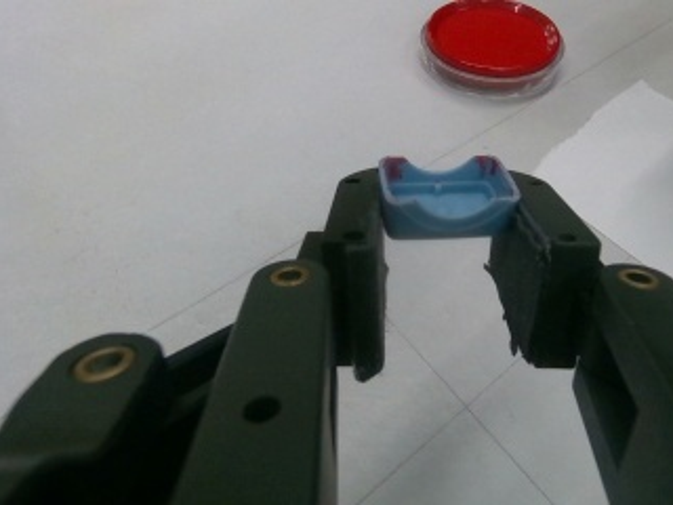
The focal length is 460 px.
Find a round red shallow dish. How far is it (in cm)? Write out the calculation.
Pixel: (491, 36)
Opposite edges: (425, 39), (560, 39)
Size in pixels = 560 - 425 = 135 px
Physical size ≈ 7.5 cm
Depth = focal length * physical size / size in pixels = 460 * 7.5 / 135 = 25.6 cm
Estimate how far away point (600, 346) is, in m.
0.08
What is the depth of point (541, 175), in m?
0.21
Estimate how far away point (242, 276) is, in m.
0.18
